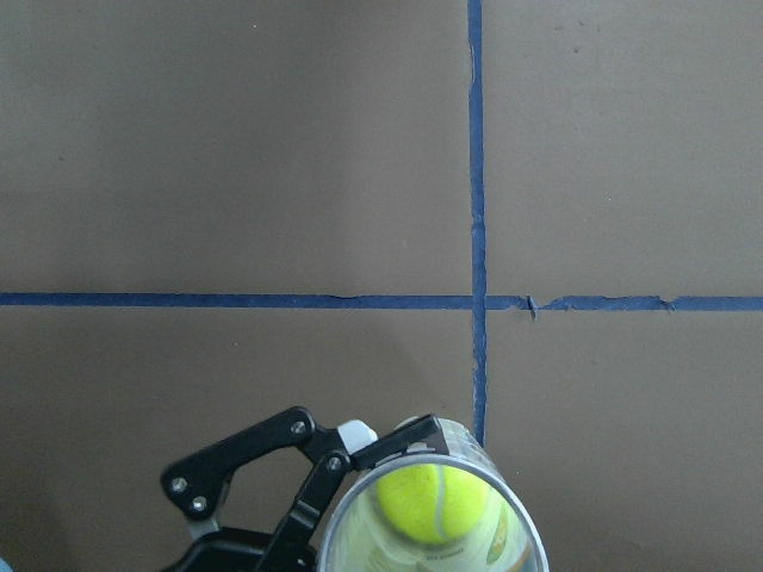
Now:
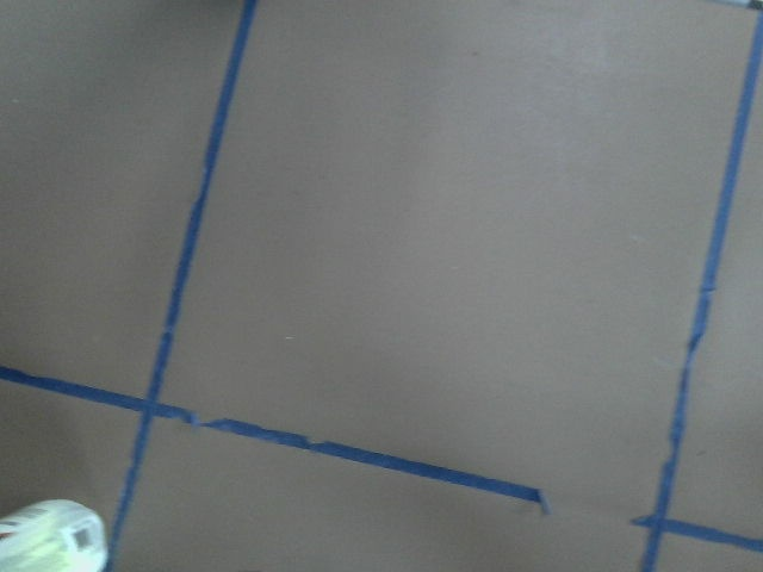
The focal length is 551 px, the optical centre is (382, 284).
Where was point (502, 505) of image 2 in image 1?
out of view
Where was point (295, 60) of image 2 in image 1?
out of view
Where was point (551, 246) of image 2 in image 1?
out of view
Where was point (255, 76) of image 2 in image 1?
out of view
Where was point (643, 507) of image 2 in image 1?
out of view
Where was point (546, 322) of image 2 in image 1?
out of view
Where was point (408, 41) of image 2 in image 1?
out of view
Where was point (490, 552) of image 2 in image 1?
out of view
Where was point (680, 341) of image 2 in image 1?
out of view
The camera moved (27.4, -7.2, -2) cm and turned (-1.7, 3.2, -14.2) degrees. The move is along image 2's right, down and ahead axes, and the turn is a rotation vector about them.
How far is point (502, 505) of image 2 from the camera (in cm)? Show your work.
Match in image 1: out of view, so can't triangulate
Estimated depth ~ 41.1 cm
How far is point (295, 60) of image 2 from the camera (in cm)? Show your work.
Match in image 1: out of view, so can't triangulate
Estimated depth ~ 43.4 cm
